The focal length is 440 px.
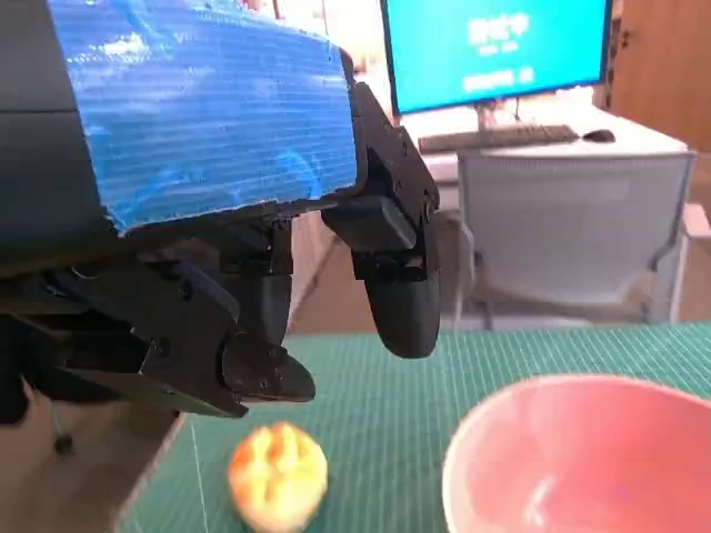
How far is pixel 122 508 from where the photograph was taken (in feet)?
1.13

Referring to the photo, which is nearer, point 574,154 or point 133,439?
point 574,154

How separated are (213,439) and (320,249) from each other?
200.6 cm

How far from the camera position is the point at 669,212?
0.88 metres

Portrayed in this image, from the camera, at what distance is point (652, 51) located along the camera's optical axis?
3095 millimetres

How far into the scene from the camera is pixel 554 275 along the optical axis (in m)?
1.06

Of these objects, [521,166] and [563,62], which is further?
[563,62]

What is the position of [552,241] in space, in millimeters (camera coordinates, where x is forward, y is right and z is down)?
(1005, 460, -64)

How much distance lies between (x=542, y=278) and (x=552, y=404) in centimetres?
85.2

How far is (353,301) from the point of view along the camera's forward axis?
2020 mm

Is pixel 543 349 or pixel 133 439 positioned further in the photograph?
pixel 133 439

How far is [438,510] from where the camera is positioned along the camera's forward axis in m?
0.32

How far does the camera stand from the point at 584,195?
0.91 meters

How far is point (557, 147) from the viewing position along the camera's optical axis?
99.3 cm

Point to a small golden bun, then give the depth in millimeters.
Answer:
(277,474), 311 millimeters

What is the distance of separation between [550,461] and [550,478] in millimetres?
12

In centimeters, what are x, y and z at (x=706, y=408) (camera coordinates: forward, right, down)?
(26.0, 21.2, 8.4)

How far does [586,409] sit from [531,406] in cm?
3.8
